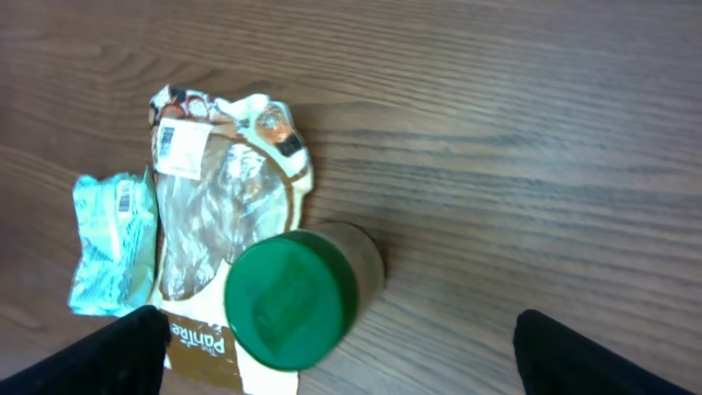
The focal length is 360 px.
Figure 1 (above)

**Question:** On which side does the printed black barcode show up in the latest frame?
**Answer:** Left.

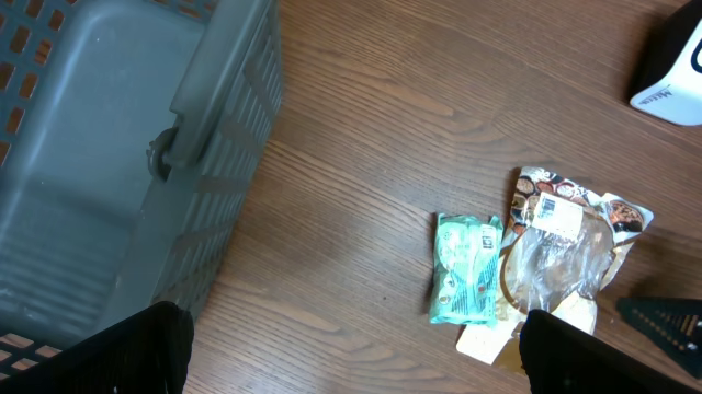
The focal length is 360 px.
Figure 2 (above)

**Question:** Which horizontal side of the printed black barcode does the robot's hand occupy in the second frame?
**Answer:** Left.

